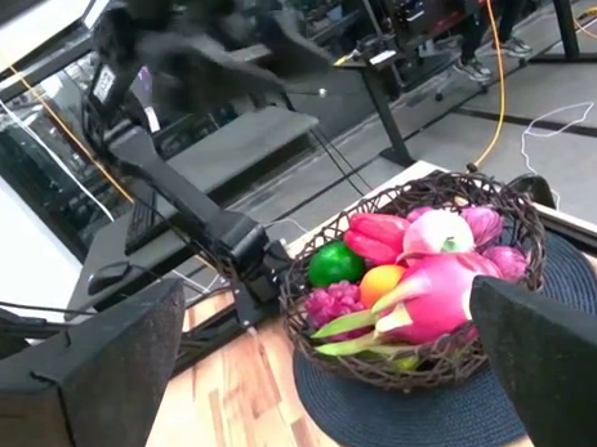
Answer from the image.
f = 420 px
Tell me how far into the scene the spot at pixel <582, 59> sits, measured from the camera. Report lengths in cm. The depth is 278.1 cm.
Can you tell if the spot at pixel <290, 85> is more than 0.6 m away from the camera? no
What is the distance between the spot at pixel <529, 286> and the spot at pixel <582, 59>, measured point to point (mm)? Close to 3158 mm.
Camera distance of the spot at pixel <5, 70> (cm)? Roughly 309.7 cm.
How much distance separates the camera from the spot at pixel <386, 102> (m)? Around 2.653 m.
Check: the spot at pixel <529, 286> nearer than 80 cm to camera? yes
